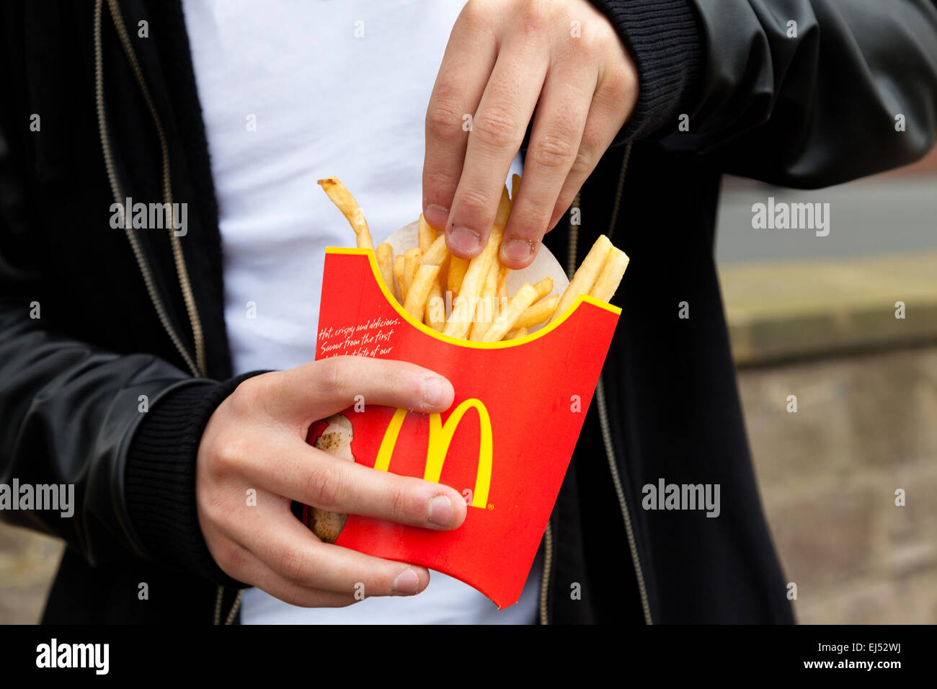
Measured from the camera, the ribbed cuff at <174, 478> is 45cm away.
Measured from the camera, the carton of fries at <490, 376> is 41cm away.
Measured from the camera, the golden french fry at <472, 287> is 41cm away.
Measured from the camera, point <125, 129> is 53cm away.
